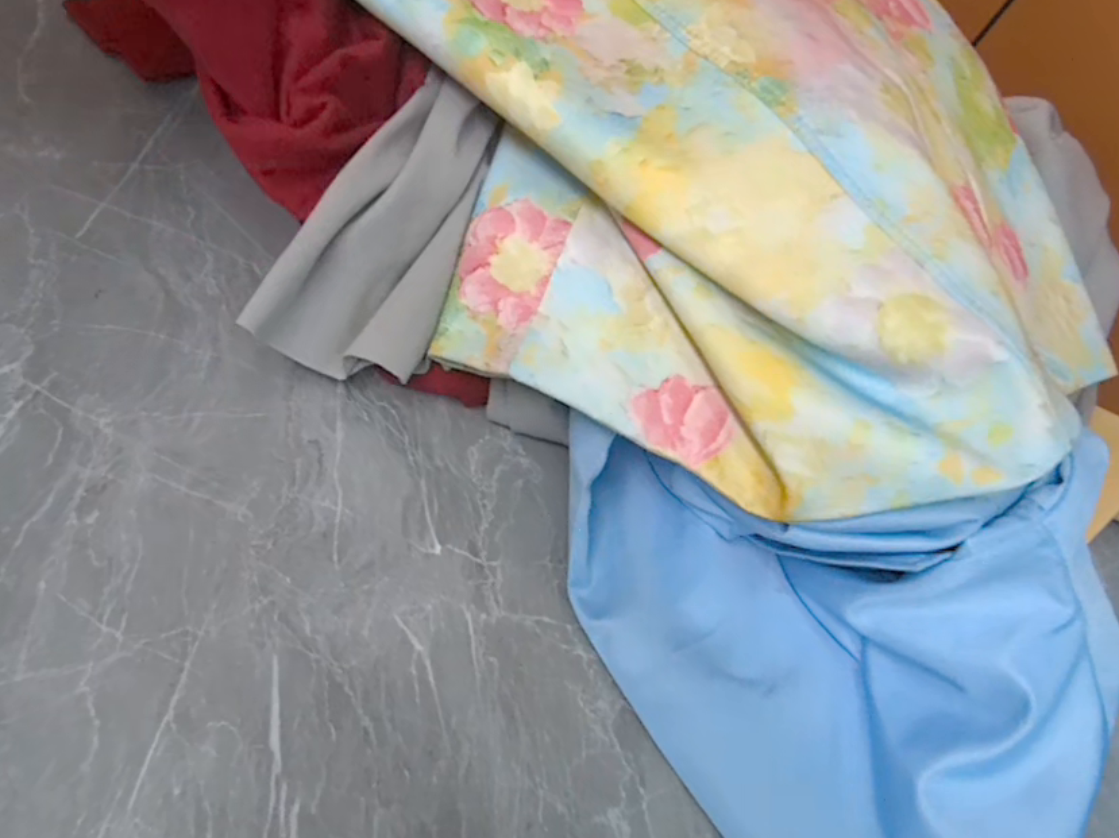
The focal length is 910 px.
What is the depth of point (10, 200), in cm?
32.7
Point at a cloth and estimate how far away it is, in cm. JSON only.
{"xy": [868, 676], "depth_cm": 33.2}
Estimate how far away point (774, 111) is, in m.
0.304
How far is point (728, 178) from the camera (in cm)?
29.4
